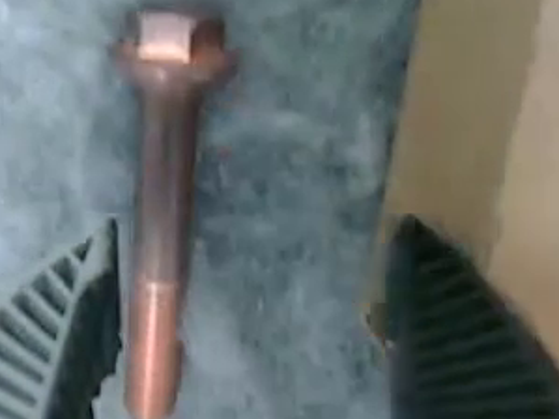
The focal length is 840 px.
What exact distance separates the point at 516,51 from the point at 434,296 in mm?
34

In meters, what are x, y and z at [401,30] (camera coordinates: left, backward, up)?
(-0.021, -0.148, 0.031)

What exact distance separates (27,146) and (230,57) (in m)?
0.039

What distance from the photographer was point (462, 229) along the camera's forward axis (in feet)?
0.407

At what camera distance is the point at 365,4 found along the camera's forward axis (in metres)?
0.146

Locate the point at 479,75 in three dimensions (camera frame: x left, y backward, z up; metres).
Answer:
(-0.028, -0.121, 0.019)

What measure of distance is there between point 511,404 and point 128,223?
0.246 ft

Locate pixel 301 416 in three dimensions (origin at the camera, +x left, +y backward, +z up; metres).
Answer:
(-0.004, -0.166, -0.040)

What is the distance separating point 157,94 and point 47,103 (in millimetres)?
21

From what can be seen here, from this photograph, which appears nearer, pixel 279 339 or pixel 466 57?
pixel 466 57

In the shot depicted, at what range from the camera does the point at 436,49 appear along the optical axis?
0.136 metres

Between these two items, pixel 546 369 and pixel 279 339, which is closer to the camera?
pixel 546 369

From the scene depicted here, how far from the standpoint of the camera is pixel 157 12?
5.10 inches

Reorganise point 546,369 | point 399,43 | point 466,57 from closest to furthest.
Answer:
point 546,369, point 466,57, point 399,43

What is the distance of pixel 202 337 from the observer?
15.7 centimetres

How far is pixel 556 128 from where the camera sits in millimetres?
159

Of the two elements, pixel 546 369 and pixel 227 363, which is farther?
pixel 227 363

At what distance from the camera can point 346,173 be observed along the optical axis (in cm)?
15.4

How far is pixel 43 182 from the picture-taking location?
5.61 inches

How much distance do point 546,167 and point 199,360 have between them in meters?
0.074

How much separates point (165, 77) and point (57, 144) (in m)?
0.026

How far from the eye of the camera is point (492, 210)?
4.59 inches

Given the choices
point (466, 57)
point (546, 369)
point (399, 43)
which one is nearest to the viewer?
point (546, 369)
